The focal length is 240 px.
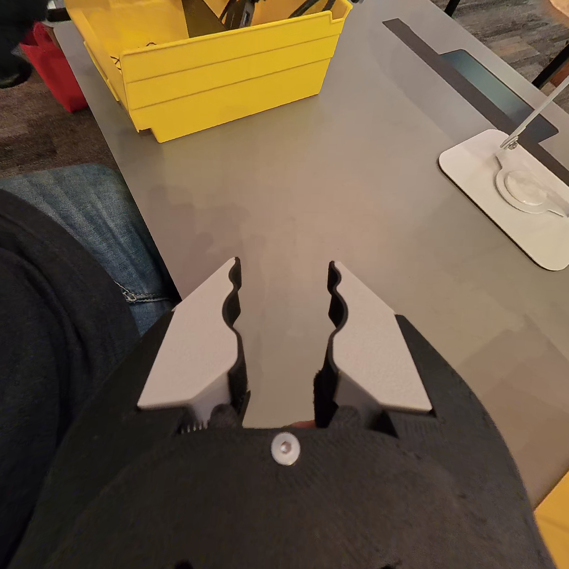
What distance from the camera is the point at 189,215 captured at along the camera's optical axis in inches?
11.10

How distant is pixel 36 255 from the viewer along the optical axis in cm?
21.9

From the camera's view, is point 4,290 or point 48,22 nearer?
point 4,290

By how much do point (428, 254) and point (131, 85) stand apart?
0.38 meters

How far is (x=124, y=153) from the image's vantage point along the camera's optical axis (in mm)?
302

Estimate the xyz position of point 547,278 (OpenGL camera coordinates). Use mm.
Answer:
(343, 8, -311)

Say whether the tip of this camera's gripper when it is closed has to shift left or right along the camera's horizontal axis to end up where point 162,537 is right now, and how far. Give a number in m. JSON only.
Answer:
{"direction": "left", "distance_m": 0.020}

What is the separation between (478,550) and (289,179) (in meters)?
0.34

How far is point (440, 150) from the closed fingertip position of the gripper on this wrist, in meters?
0.39

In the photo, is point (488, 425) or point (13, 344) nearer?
point (488, 425)

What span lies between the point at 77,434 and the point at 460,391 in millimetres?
97

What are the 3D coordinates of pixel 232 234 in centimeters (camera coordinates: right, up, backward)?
(-6.1, 5.8, -28.0)

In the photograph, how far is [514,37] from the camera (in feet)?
6.56

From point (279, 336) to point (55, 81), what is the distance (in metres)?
1.61

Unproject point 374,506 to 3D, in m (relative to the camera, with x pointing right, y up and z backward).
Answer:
(0.016, -0.039, -0.042)

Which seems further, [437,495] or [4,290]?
[4,290]

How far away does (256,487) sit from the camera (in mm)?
44

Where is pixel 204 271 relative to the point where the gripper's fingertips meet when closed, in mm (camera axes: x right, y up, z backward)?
(-87, -1, -107)

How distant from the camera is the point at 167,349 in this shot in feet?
0.25

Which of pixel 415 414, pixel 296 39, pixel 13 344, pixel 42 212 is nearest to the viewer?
pixel 415 414

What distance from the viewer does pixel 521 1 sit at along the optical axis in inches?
89.38

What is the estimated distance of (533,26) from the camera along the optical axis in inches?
83.27

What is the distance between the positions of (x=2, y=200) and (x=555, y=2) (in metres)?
0.58

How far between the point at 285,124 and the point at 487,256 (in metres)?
0.34

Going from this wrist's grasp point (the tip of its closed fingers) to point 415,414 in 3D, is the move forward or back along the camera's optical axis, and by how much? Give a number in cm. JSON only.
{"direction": "back", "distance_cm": 9.2}

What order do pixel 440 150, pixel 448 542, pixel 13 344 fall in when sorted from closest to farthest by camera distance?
pixel 448 542
pixel 13 344
pixel 440 150

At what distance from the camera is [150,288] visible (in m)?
0.28
